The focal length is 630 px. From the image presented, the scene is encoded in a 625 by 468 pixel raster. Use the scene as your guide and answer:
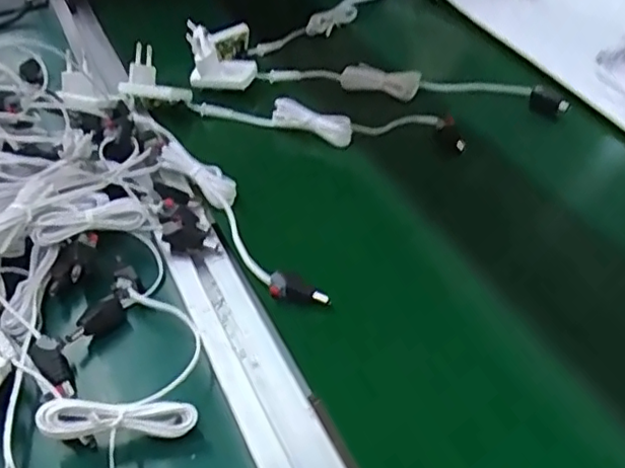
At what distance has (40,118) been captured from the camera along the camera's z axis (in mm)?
509

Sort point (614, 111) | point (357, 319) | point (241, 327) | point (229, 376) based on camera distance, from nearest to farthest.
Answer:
point (229, 376)
point (241, 327)
point (357, 319)
point (614, 111)

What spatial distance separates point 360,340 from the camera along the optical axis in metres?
0.49

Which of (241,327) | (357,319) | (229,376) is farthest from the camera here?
(357,319)

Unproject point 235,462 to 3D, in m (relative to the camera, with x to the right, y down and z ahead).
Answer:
(-0.040, 0.120, 0.333)

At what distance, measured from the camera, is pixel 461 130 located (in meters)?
0.55

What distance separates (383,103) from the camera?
62.6cm

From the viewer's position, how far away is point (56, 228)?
42.3cm

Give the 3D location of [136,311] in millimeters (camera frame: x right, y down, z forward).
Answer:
(-115, 51, 415)

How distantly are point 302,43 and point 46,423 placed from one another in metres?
0.53

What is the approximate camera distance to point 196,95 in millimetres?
617

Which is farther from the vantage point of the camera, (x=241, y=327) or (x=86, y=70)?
(x=86, y=70)

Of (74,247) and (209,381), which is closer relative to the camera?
(209,381)

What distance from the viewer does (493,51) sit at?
771mm

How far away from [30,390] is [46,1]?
57.6 centimetres

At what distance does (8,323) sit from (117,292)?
0.213ft

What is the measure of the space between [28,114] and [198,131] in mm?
158

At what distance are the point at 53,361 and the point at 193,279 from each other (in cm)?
10.2

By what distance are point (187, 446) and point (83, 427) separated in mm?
54

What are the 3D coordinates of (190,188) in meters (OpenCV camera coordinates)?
(-0.094, -0.035, 0.487)

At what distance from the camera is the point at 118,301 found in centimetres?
40.6

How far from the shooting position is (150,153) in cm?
51.0
